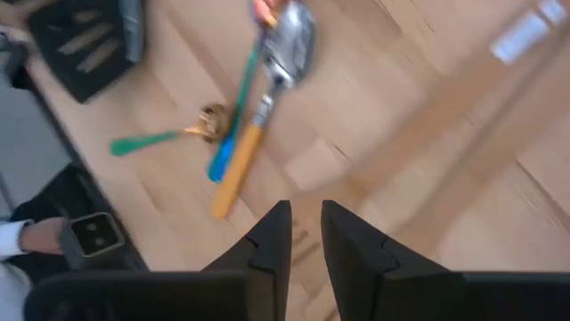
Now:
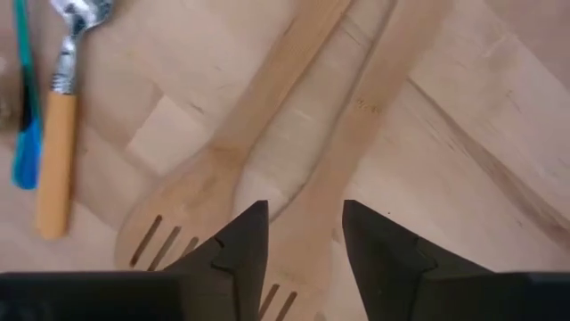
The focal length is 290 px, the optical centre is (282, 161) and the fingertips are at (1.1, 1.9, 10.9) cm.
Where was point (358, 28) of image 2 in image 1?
[477, 116]
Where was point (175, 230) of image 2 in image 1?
[303, 233]
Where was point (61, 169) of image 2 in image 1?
[238, 174]
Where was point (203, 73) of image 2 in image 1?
[351, 128]
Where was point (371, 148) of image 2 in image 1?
[472, 206]
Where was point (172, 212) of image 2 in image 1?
[304, 219]
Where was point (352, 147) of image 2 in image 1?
[455, 203]
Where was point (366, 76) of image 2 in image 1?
[478, 152]
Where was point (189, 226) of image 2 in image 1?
[313, 233]
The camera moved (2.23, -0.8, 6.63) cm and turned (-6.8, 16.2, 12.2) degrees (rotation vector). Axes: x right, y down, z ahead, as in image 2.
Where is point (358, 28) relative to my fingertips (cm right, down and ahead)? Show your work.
Match in image 1: (477, 116)
Lens distortion: small
Without the rotation = (477, 116) rotated by (6.8, -16.2, -12.2) degrees = (364, 60)
Disparity in y = 60 − 28 = 32 px
Pixels from centre = 60 − 161 = -101 px
Depth = (focal length × move down − pixels from centre × move ahead) ÷ disparity = (290 × (-0.8) − (-101) × 6.63) ÷ 32 = (-232 − (-669.63)) ÷ 32 = 437.63 ÷ 32 = 13.7 cm
Right of the camera = (x − centre x) × depth ÷ focal length = (358 − 282) × 13.7 ÷ 290 = 3.6 cm
Down from the camera = (y − centre y) × depth ÷ focal length = (28 − 161) × 13.7 ÷ 290 = -6.3 cm
From the fingertips = (right, down, depth) − fingertips = (3.6, -6.3, 13.7) − (1.1, 1.9, 10.9) = (2.5, -8.2, 2.8) cm
Is that point where the fingertips would close? no
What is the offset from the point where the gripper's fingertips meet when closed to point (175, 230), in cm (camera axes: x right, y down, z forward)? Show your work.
Match in image 1: (303, 233)
Lens distortion: small
Without the rotation = (303, 233) rotated by (6.8, -16.2, -12.2) degrees = (232, 201)
Disparity in x = 232 − 175 = 57 px
Pixels from centre = 232 − 282 = -50 px
Depth = (focal length × move right − pixels from centre × move ahead) ÷ disparity = (290 × 2.23 − (-50) × 6.63) ÷ 57 = (646.7 − (-331.5)) ÷ 57 = 978.2 ÷ 57 = 17.2 cm
Right of the camera = (x − centre x) × depth ÷ focal length = (175 − 282) × 17.2 ÷ 290 = -6.3 cm
Down from the camera = (y − centre y) × depth ÷ focal length = (230 − 161) × 17.2 ÷ 290 = 4.1 cm
From the fingertips = (right, down, depth) − fingertips = (-6.3, 4.1, 17.2) − (1.1, 1.9, 10.9) = (-7.4, 2.2, 6.3) cm
Is that point where the fingertips would close? no
